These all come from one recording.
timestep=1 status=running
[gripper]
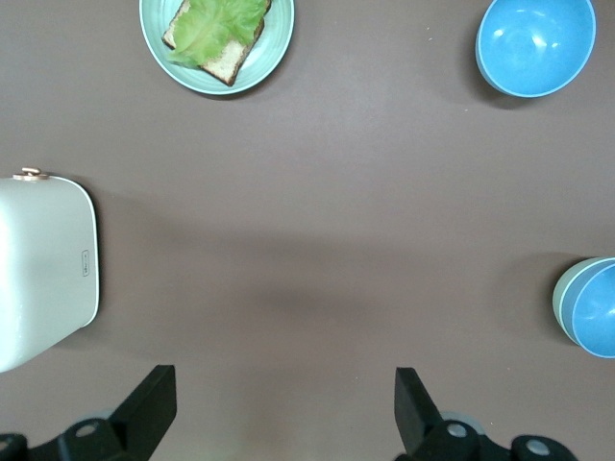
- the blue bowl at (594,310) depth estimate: 21.2 inches
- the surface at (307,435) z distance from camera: 24.2 inches
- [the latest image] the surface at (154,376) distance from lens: 5.4 inches
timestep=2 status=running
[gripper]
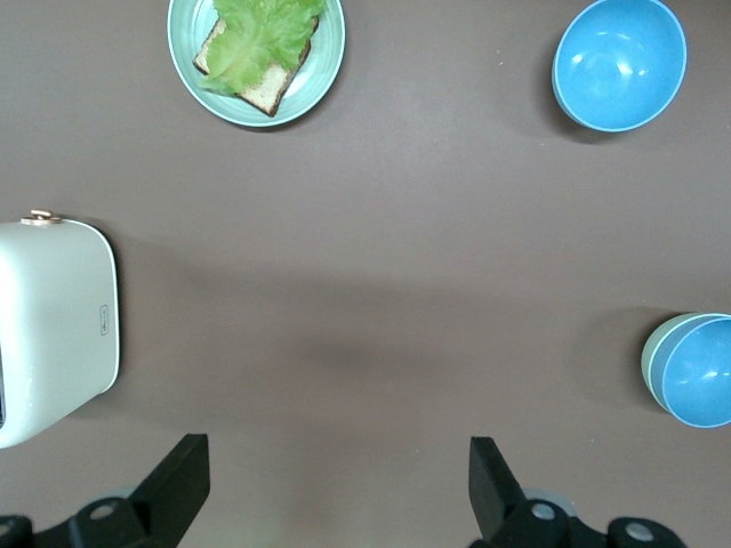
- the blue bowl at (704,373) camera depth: 21.9 inches
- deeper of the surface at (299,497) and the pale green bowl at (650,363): the surface at (299,497)
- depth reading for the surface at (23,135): 21.3 inches
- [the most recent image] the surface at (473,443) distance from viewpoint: 5.7 inches
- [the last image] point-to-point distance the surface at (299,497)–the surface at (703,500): 22.0 inches
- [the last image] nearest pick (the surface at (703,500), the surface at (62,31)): the surface at (62,31)
